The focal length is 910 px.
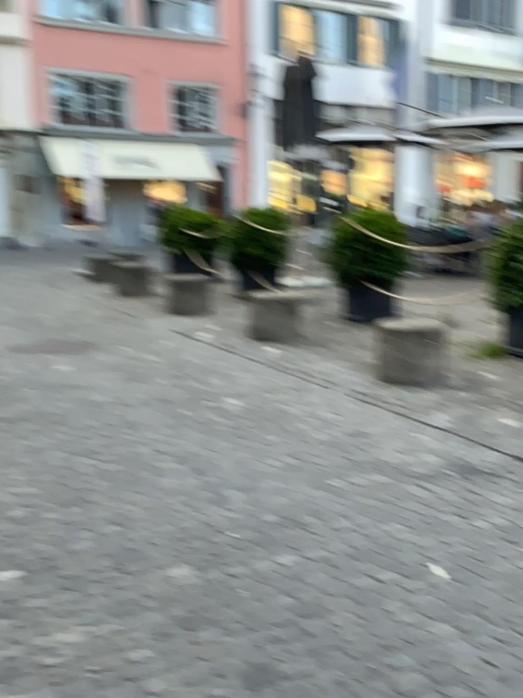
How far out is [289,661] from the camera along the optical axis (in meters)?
2.53

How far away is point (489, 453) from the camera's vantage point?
15.6 feet

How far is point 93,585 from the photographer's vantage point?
3.11 metres

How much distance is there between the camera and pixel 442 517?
369cm

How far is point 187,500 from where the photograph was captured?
3.96 m

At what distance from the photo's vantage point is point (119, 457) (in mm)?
4622

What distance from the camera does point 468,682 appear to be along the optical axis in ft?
7.78

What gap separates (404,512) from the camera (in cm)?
375

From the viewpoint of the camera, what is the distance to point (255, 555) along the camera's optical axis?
10.9 ft

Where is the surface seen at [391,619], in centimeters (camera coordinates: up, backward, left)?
(-84, -277, -40)
